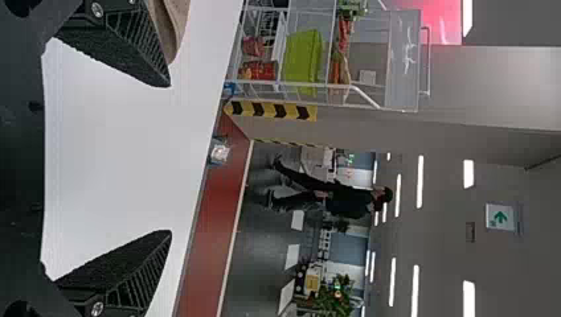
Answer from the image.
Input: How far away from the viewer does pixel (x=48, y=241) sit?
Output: roughly 0.27 metres
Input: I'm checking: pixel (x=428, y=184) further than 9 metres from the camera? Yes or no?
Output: no
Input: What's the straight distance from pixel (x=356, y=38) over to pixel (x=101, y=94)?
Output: roughly 2.43 metres
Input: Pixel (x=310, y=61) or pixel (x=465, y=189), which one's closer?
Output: pixel (x=310, y=61)
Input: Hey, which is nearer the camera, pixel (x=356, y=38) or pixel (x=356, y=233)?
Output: pixel (x=356, y=38)
